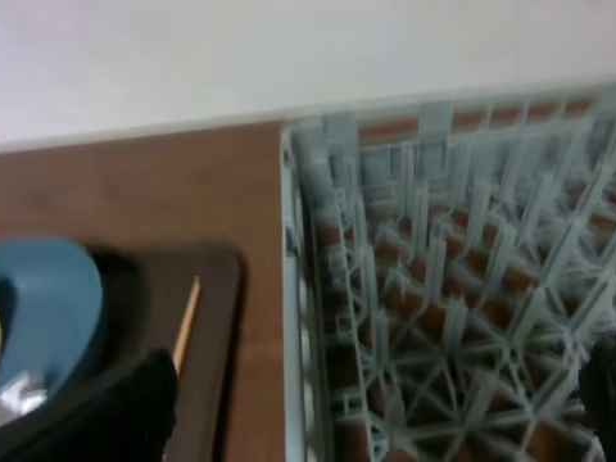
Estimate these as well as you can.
> What advance is still needed to bring the fingertips level with the stick in cm? Leave out the unit.
20.5
> How much do the fingers need to go left or right to get in line with the shiny crinkled wrapper at x=21, y=397 in cm? Leave out the unit. Positive means left.
26.0
> The distance from the gripper fingertips to the blue dish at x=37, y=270 is what in cm? Leave out the unit.
42.2
> Ignoring left-right and up-down, how far ahead of the fingers along the approach axis is the shiny crinkled wrapper at x=21, y=397 in cm? Leave out the unit.
15.2
> How far laterally do the gripper fingers have to travel to be aligned with the stick in cm? Leave out the unit. Use signs: + is left.
16.4
